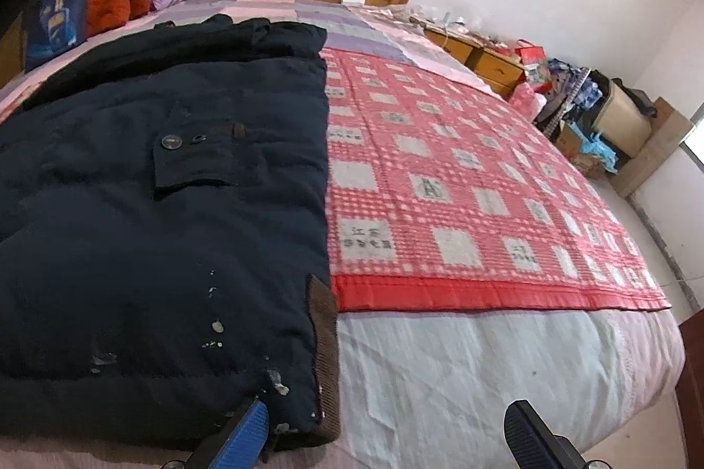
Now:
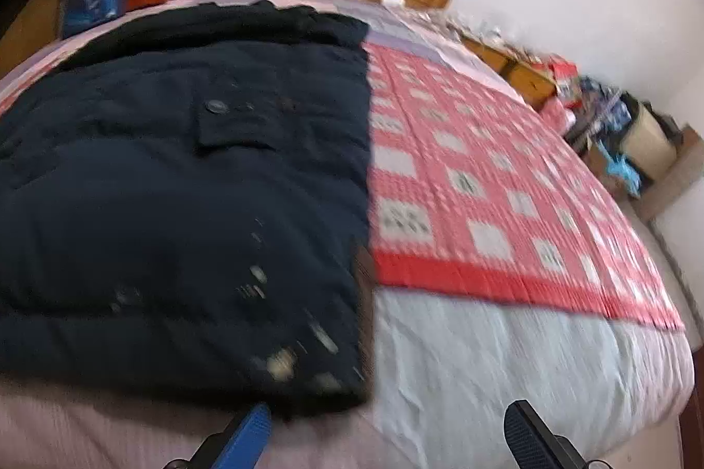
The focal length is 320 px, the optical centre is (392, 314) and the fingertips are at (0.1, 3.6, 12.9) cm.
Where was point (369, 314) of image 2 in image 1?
[328, 349]
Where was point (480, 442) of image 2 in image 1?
[457, 454]
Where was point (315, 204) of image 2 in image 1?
[268, 242]
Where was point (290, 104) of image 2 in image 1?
[243, 131]
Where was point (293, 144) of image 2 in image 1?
[246, 176]
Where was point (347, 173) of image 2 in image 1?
[301, 200]
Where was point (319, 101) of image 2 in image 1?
[272, 124]
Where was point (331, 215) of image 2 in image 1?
[284, 252]
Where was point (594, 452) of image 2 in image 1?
[582, 447]
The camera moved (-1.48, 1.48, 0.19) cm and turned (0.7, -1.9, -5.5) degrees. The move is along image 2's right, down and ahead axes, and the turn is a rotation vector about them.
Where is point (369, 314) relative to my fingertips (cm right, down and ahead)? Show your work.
Match in image 1: (328, 349)
Lens distortion: small
Without the rotation = (328, 349) rotated by (-0.7, 1.9, 5.5) degrees = (336, 347)
Disparity in x = 336 - 369 = -33 px
Pixels from centre = 336 - 392 = -56 px
Depth = (focal length * move right - pixels from centre * move ahead) / disparity = (320 * (-1.48) - (-56) * 0.19) / (-33) = (-473.6 - (-10.64)) / (-33) = -462.96 / (-33) = 14.0 cm
Right of the camera = (x - centre x) * depth / focal length = (369 - 392) * 14.0 / 320 = -1.0 cm
Down from the camera = (y - centre y) * depth / focal length = (314 - 314) * 14.0 / 320 = 0.0 cm
Offset = (right, down, depth) - fingertips = (-1.0, 0.0, 14.0) - (0.1, 3.6, 12.9) = (-1.1, -3.6, 1.1) cm
Between the fingers? no
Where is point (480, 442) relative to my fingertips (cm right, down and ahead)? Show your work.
Match in image 1: (457, 454)
Lens distortion: too large to triangulate
Depth ≈ 16.6 cm
Right of the camera ≈ 5.0 cm
Down from the camera ≈ 7.2 cm
Offset = (right, down, depth) - fingertips = (5.0, 7.2, 16.6) - (0.1, 3.6, 12.9) = (4.9, 3.6, 3.7) cm
Between the fingers? no
